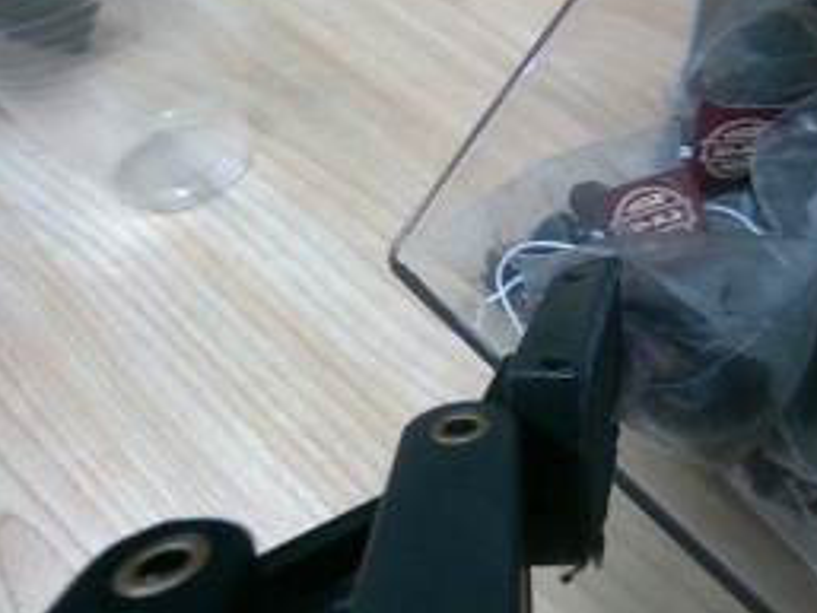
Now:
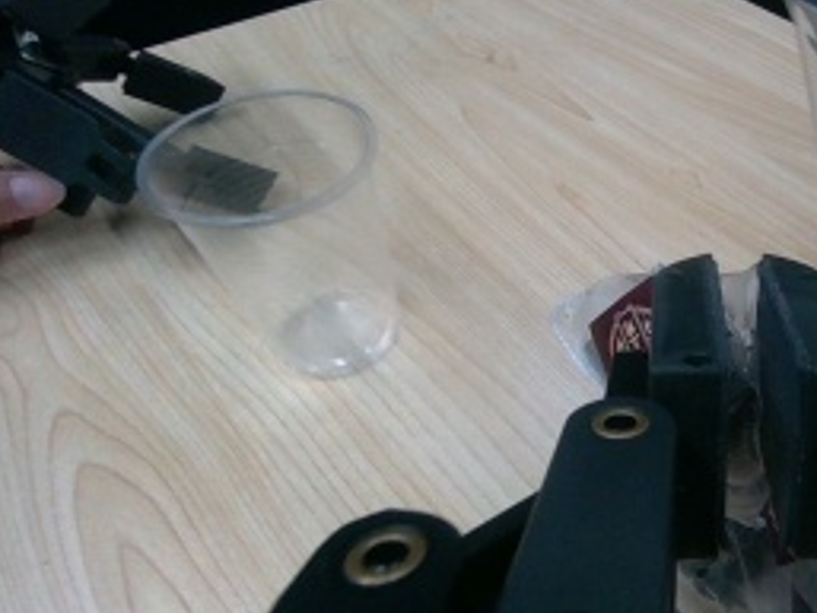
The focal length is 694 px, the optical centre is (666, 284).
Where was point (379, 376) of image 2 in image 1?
[230, 203]
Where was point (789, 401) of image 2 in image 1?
on the gripper
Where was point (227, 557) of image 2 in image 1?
[50, 404]
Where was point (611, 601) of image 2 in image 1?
on the gripper
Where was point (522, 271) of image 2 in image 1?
[396, 79]
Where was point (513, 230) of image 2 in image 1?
[385, 39]
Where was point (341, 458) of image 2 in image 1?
[184, 290]
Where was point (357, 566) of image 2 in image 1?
on the gripper
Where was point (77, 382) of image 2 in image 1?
out of view
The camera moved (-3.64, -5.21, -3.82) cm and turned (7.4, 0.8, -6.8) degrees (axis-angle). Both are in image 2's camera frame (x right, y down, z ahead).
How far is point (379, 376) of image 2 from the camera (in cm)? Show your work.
Match in image 1: (230, 203)
Lens distortion: small
With the camera's turn undone = (230, 203) rotated by (-7.4, -0.8, 6.8) degrees = (229, 241)
Shift in x = 229 - 379 = -150 px
Pixels from centre = 229 - 666 = -437 px
Depth = (focal length * move right - pixels from centre * move ahead) / shift = (694 * (-3.64) - (-437) * (-3.82)) / (-150) = (-2526.16 - 1669.34) / (-150) = -4195.5 / (-150) = 28.0 cm
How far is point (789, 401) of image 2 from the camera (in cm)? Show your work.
Match in image 1: it moves with the camera, so can't triangulate
Depth: about 8.2 cm
